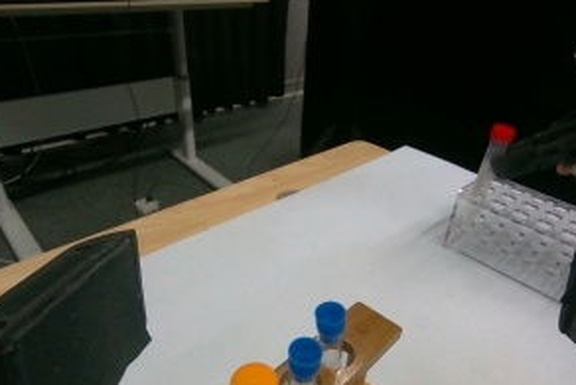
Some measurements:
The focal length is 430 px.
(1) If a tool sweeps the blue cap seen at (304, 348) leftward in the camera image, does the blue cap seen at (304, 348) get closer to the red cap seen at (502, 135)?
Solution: no
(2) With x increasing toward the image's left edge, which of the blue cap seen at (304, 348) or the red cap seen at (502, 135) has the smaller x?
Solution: the red cap
